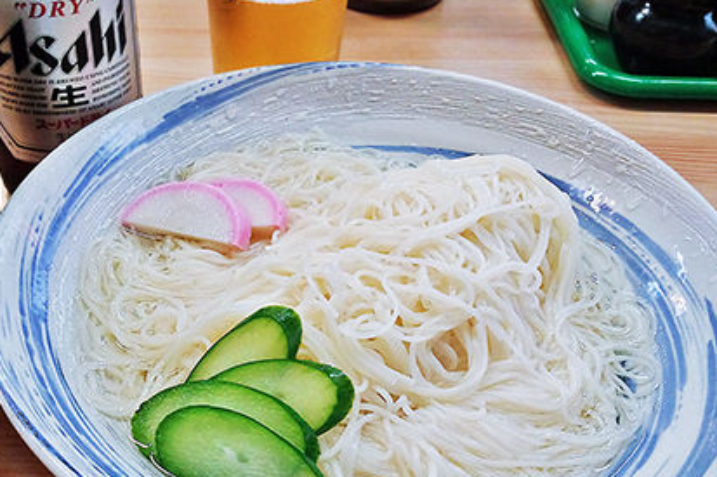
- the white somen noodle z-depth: 16.1 inches.
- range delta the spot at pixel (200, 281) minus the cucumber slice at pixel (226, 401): 3.5 inches.
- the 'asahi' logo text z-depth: 17.1 inches.
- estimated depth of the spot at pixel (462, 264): 16.6 inches.
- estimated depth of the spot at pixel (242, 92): 19.1 inches.
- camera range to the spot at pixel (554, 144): 18.5 inches.
